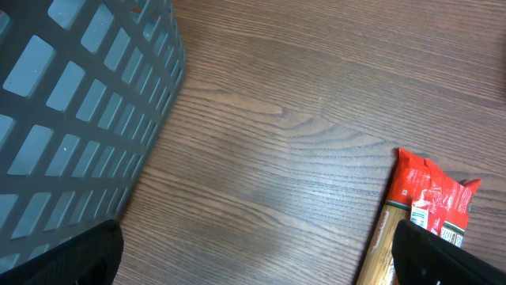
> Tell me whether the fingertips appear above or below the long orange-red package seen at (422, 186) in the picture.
below
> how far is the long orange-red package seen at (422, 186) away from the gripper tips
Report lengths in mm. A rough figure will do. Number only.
254
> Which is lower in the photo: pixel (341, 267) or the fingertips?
pixel (341, 267)
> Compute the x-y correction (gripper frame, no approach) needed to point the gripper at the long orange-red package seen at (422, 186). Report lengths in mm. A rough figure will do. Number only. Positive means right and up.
(181, -89)
